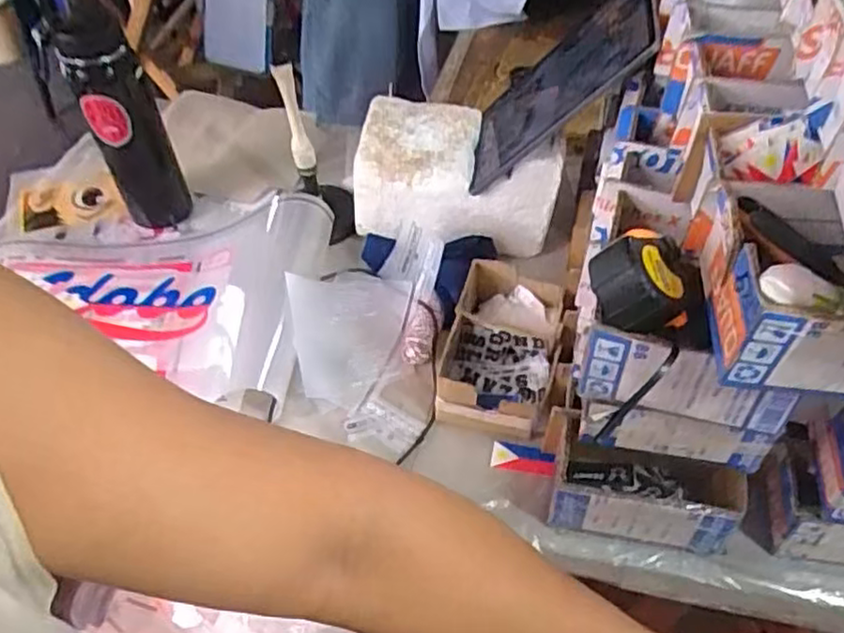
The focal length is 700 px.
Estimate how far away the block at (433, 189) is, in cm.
85.7
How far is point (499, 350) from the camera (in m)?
0.718
